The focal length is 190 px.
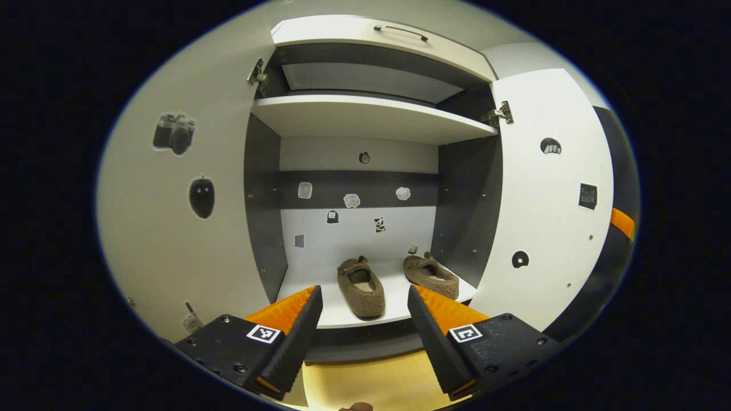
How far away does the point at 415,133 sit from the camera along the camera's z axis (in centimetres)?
39.2

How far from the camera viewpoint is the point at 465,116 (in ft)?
1.204

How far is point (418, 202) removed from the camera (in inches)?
21.46

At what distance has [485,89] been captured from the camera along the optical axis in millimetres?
270

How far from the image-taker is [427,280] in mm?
338

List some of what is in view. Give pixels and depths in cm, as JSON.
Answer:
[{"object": "shoe cabinet", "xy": [371, 116], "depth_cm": 28.6}]

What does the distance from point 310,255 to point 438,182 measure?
0.474 m

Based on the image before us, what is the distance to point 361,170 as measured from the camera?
0.489m

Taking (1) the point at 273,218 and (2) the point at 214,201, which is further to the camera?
(1) the point at 273,218

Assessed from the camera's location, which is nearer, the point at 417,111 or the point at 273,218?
the point at 417,111

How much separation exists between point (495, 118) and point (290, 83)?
51.4 cm

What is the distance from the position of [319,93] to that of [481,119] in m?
0.435

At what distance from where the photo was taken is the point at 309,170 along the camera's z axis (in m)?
0.463

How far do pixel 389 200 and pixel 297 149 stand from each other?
0.305 metres

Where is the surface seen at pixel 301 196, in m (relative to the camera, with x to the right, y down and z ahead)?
(-0.173, -0.036, 0.476)

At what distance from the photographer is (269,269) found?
324 millimetres

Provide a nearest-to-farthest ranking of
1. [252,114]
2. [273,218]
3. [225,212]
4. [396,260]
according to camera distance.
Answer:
[225,212] → [252,114] → [273,218] → [396,260]

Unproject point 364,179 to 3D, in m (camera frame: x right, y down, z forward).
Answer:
(-0.001, -0.088, 0.497)
